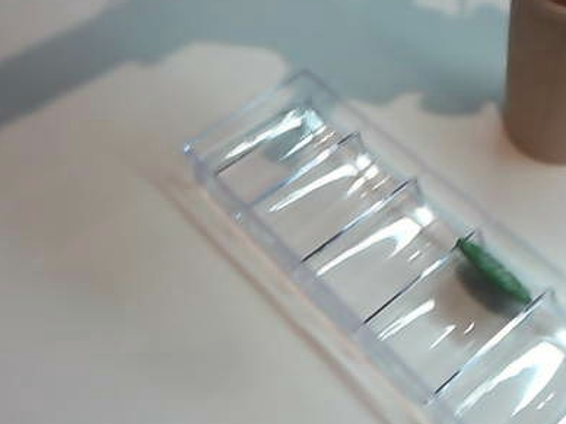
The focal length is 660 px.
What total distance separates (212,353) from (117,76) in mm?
186

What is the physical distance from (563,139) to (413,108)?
0.268ft

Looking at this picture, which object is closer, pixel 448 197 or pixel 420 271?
pixel 420 271

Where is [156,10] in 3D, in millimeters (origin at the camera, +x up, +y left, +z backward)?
(122, 76, -424)

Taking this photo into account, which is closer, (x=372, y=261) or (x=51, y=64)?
(x=372, y=261)

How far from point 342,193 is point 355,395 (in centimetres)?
10.3

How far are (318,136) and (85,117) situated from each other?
0.13m

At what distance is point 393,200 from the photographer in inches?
12.42

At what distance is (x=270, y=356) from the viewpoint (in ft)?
0.91

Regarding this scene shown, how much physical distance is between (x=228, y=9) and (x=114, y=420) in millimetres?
255

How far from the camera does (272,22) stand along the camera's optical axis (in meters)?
0.40

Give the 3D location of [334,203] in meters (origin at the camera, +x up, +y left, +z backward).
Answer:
(0.004, -0.025, -0.320)

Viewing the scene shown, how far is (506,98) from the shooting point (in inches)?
12.45

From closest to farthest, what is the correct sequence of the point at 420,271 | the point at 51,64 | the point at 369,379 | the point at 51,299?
1. the point at 369,379
2. the point at 420,271
3. the point at 51,299
4. the point at 51,64

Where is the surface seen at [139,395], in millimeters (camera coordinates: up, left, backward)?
(-75, 58, -276)

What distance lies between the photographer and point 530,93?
289 millimetres

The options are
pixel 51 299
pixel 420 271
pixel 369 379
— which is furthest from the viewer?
pixel 51 299

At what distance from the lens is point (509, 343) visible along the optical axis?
0.867 ft

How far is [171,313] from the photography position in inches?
11.68

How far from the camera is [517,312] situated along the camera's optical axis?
0.27 metres

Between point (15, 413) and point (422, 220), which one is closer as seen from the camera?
point (15, 413)

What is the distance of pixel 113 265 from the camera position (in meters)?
0.32

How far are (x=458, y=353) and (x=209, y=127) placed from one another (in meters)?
0.18
